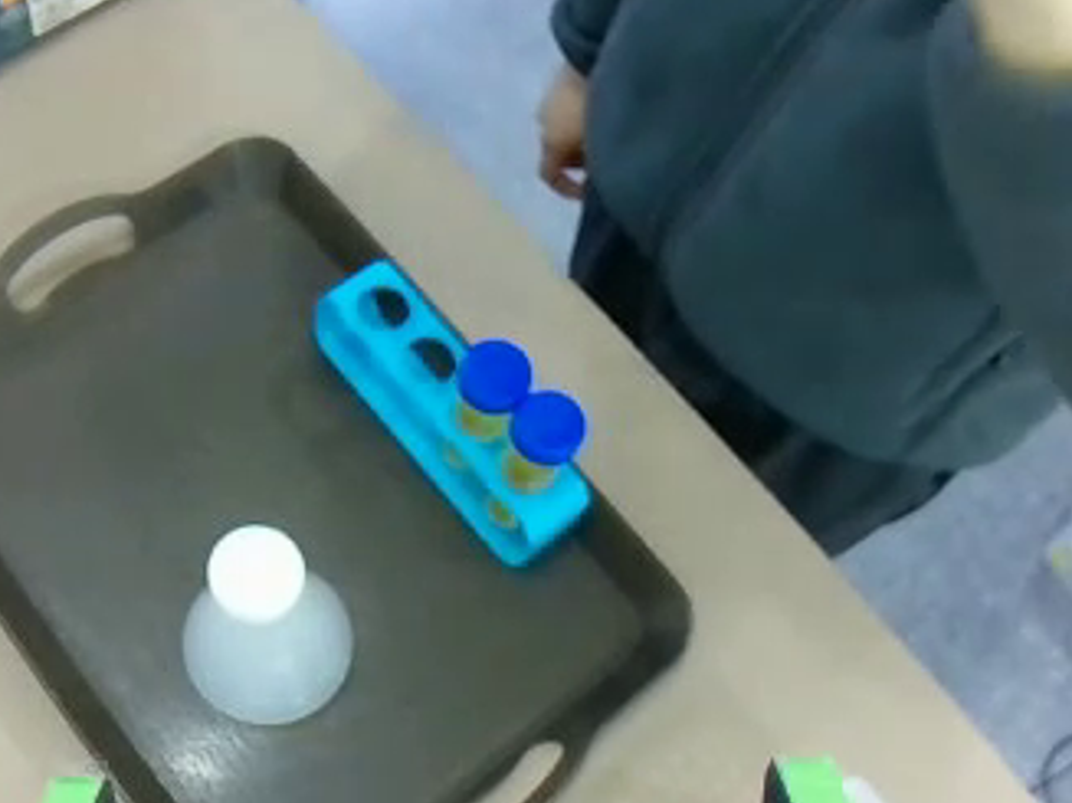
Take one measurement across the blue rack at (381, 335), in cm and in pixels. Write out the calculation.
Physical size: about 17.2 cm
Edge pixels: (335, 285), (557, 535)
Size in pixels = sqrt((557 - 335)^2 + (535 - 285)^2) = 334 px
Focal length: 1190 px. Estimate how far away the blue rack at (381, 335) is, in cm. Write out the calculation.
Distance = focal length * physical size / size in pixels = 1190 * 17.2 / 334 = 61.3 cm
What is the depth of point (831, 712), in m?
0.614
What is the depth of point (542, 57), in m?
1.921
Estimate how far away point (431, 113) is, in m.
1.854
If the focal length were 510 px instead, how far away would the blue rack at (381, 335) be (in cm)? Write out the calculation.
Distance = focal length * physical size / size in pixels = 510 * 17.2 / 334 = 26.3 cm
